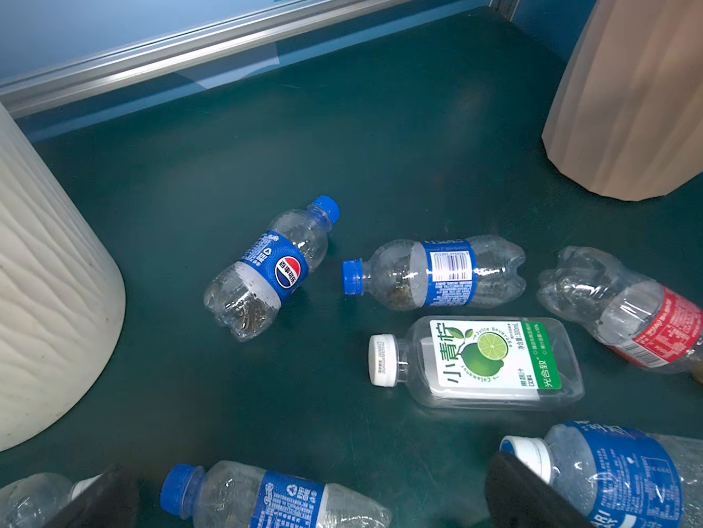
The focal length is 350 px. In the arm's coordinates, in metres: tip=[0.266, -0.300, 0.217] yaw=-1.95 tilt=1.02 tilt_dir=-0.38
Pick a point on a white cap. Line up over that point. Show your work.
White cap: at (528, 449)
Where the gripper would land: (306, 483)
Error right in the image: about 0.151 m
Error up in the image: about 0.018 m
Image right, in the arm's axes = (cos(yaw), sin(yaw)) = (cos(-1.95), sin(-1.95)) = (-0.370, -0.929)
Image up, in the arm's axes = (-sin(yaw), cos(yaw)) = (0.929, -0.370)
Move = error right * image right + error up * image up = 0.151 * (-0.370, -0.929) + 0.018 * (0.929, -0.370) = (-0.039, -0.147) m
Goal = tip + move = (0.266, -0.300) + (-0.039, -0.147) = (0.227, -0.447) m
Distance to move = sqrt((-0.039)^2 + (-0.147)^2) = 0.152 m
Lined up already (within 0.02 m)? 0.152 >= 0.02, so no
